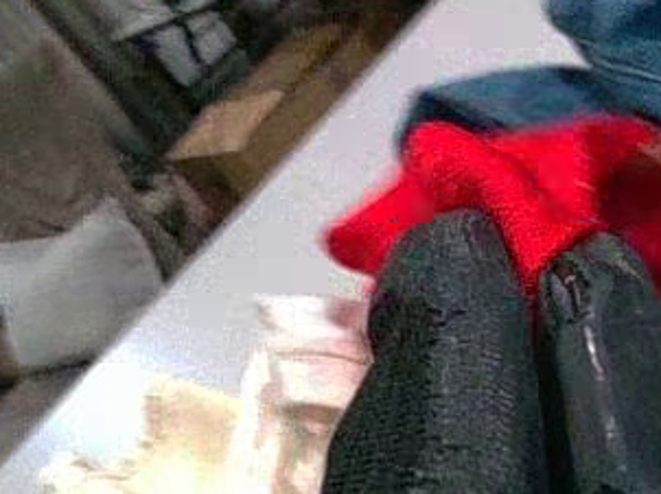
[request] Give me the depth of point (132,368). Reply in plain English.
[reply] The depth of point (132,368) is 666 mm.
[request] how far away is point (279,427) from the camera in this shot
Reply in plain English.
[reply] The camera is separated from point (279,427) by 326 mm.
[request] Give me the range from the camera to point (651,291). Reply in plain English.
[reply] The distance from the camera to point (651,291) is 72 mm.
